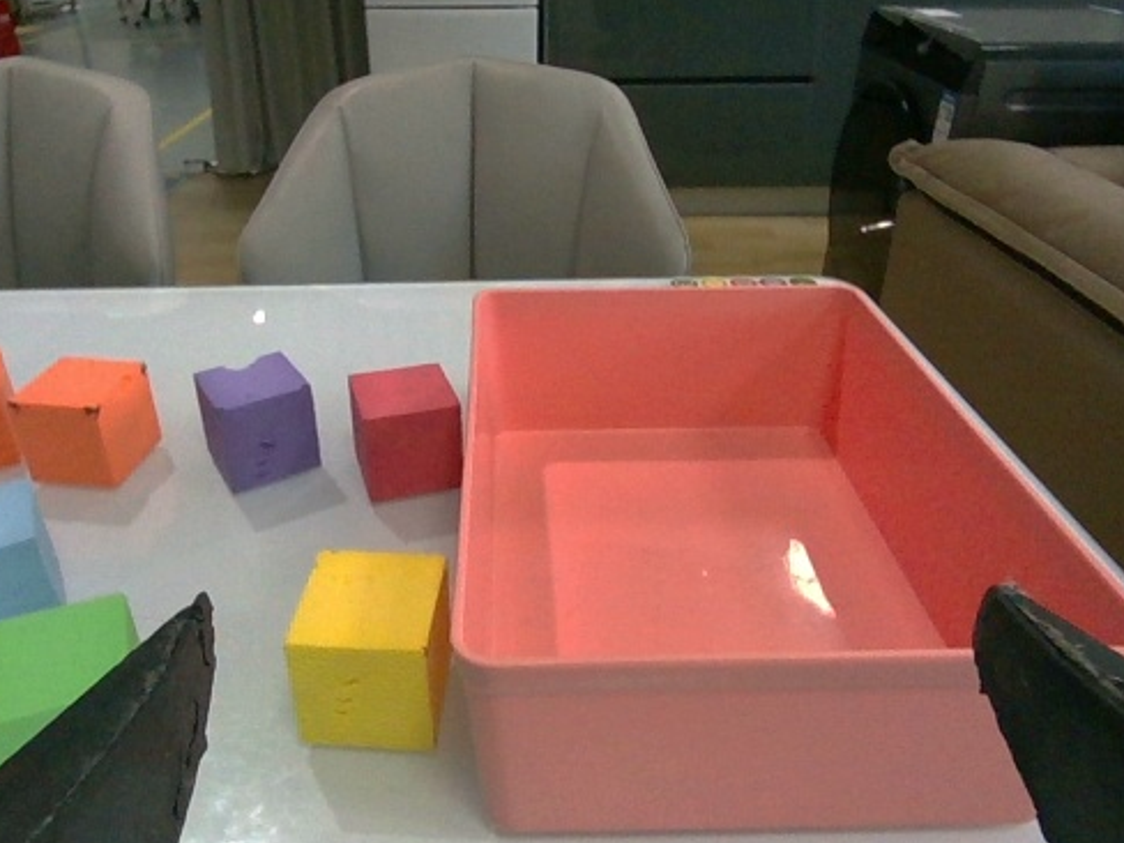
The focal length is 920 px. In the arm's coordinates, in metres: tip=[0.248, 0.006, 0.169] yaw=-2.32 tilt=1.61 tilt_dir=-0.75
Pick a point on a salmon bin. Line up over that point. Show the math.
Salmon bin: pixel (735, 758)
Where the gripper would land: below the image
Offset right in the image ~ 0.079 m
Offset up in the image ~ 0.163 m
Image right, in the arm's axes = (cos(yaw), sin(yaw)) = (cos(-2.32), sin(-2.32)) = (-0.681, -0.732)
Image up, in the arm's axes = (-sin(yaw), cos(yaw)) = (0.732, -0.681)
Move = offset right * image right + offset up * image up = 0.079 * (-0.681, -0.732) + 0.163 * (0.732, -0.681) = (0.066, -0.169) m
Target = tip + move = (0.248, 0.006) + (0.066, -0.169) = (0.314, -0.163) m
Distance to move = sqrt(0.066**2 + (-0.169)**2) = 0.181 m
Lined up before the move (within 0.02 m)? 0.181 >= 0.02, so no
